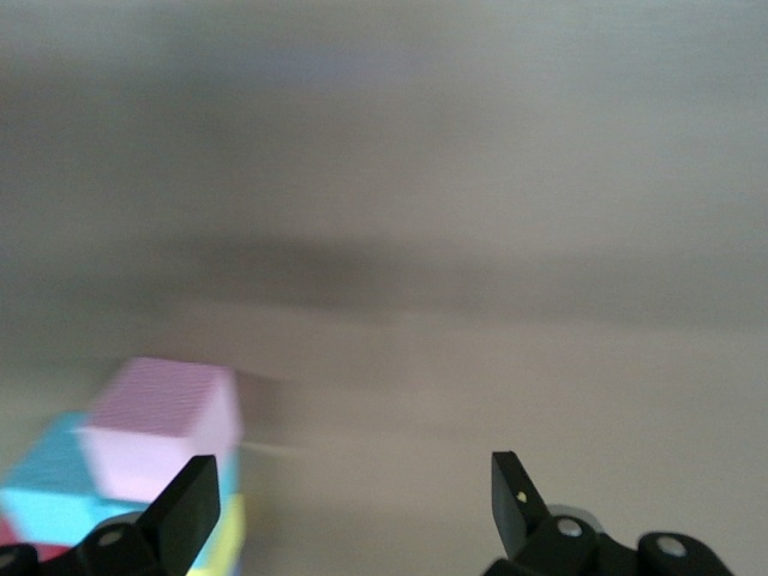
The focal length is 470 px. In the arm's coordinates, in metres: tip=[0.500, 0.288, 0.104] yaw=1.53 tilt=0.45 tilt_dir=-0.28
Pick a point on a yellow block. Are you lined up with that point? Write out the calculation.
Yellow block: at (228, 545)
Where the gripper would land: (386, 298)
Offset right in the picture ~ -0.129 m
Offset up in the picture ~ -0.230 m
Picture right, in the arm's axes = (cos(yaw), sin(yaw)) = (cos(1.53), sin(1.53)) = (0.041, 0.999)
Picture up, in the arm's axes = (-sin(yaw), cos(yaw)) = (-0.999, 0.041)
Move = offset right * picture right + offset up * picture up = -0.129 * (0.041, 0.999) + (-0.230) * (-0.999, 0.041) = (0.224, -0.138) m
Target = tip + move = (0.500, 0.288) + (0.224, -0.138) = (0.724, 0.150) m
Distance to move = sqrt(0.224**2 + (-0.138)**2) = 0.263 m
Lined up (within 0.02 m)? 0.263 >= 0.02, so no
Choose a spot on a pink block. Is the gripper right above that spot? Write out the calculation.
Pink block: at (163, 413)
Where the gripper would land: (386, 298)
Offset right in the picture ~ -0.125 m
Offset up in the picture ~ -0.059 m
Picture right, in the arm's axes = (cos(yaw), sin(yaw)) = (cos(1.53), sin(1.53)) = (0.041, 0.999)
Picture up, in the arm's axes = (-sin(yaw), cos(yaw)) = (-0.999, 0.041)
Move = offset right * picture right + offset up * picture up = -0.125 * (0.041, 0.999) + (-0.059) * (-0.999, 0.041) = (0.054, -0.127) m
Target = tip + move = (0.500, 0.288) + (0.054, -0.127) = (0.554, 0.161) m
Distance to move = sqrt(0.054**2 + (-0.127)**2) = 0.138 m
Lined up (within 0.02 m)? 0.138 >= 0.02, so no
